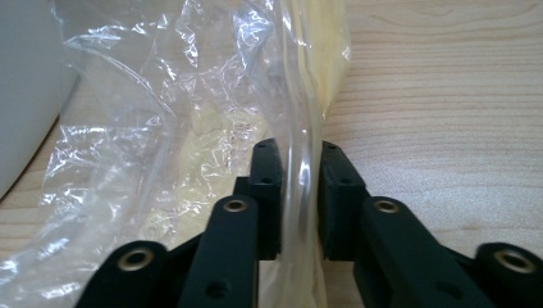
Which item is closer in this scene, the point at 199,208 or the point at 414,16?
the point at 199,208

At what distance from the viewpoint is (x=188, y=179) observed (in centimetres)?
12.1

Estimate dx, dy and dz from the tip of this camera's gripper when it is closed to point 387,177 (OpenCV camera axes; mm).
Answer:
(40, 3, 4)

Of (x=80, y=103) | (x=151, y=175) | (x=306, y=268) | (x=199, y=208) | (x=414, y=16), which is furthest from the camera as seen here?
(x=80, y=103)

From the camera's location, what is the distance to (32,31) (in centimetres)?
16.5

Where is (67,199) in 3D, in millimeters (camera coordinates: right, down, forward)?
(-106, 24, 143)

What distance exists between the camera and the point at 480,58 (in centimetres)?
13.2

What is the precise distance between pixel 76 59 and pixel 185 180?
5.50 inches

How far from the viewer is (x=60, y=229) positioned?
0.13 meters

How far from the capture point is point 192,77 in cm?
16.5

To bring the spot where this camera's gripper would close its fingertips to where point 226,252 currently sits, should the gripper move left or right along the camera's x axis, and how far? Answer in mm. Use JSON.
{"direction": "left", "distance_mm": 18}

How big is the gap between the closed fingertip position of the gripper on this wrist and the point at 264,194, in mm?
38

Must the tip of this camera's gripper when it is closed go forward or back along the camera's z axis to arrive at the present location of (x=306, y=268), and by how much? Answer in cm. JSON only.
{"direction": "back", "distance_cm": 3.0}

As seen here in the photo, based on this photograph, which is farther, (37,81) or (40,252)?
(37,81)

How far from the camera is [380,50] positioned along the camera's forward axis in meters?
0.15

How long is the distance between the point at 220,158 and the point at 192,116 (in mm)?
39

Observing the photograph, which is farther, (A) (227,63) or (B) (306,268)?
(A) (227,63)

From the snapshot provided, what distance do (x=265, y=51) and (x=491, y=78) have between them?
0.354 feet

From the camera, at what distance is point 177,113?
15.3 centimetres

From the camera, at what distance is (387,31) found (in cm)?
15.3

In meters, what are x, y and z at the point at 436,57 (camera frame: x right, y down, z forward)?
(0.082, -0.048, 0.138)

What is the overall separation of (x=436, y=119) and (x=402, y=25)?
0.06 metres

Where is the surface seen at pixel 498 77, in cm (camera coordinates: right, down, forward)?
(10.3, -3.5, 12.5)

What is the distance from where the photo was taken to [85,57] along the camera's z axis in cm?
18.9

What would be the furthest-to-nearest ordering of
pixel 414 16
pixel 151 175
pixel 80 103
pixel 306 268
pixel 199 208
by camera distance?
1. pixel 80 103
2. pixel 414 16
3. pixel 151 175
4. pixel 199 208
5. pixel 306 268

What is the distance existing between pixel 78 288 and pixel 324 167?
100mm

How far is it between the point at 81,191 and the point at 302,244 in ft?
0.40
